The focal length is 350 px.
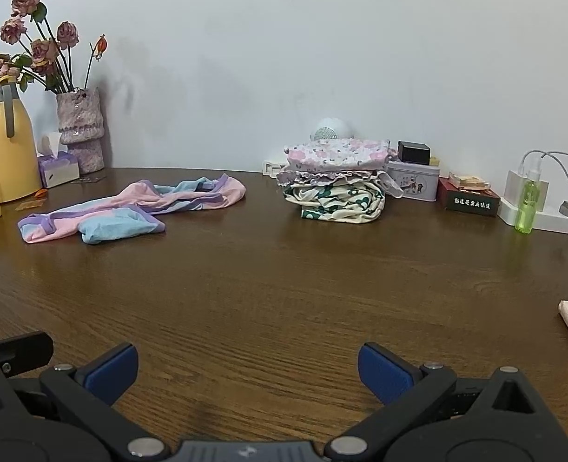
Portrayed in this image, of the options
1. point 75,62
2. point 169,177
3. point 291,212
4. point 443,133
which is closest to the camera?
point 291,212

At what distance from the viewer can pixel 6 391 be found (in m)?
0.054

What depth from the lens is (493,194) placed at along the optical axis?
0.542 m

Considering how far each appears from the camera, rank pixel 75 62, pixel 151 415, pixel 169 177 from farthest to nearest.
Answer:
1. pixel 75 62
2. pixel 169 177
3. pixel 151 415

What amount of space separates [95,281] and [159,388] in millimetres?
181

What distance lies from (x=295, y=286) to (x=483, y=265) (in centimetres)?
23.9

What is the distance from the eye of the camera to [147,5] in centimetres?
70.0

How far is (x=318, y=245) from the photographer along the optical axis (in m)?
0.417

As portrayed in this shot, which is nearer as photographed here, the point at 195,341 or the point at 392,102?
the point at 195,341

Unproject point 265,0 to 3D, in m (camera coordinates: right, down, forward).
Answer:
(-0.027, -0.493, 0.624)

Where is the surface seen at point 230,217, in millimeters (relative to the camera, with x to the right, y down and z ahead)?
(-78, -19, 502)

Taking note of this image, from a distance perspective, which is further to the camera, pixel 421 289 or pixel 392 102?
pixel 392 102

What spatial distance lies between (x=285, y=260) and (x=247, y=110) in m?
0.467

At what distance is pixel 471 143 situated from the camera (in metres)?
0.598

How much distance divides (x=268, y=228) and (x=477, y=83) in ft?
1.623

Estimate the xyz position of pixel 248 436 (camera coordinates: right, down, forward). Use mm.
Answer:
(-18, 118, 176)

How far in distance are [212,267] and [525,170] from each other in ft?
1.748

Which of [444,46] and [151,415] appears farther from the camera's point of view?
[444,46]

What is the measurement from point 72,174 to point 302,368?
80.5 centimetres

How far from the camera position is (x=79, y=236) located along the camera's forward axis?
44.3 centimetres

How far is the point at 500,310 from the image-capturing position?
0.953ft

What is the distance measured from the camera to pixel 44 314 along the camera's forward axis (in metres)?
0.270

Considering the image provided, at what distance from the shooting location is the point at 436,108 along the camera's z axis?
1.969 ft
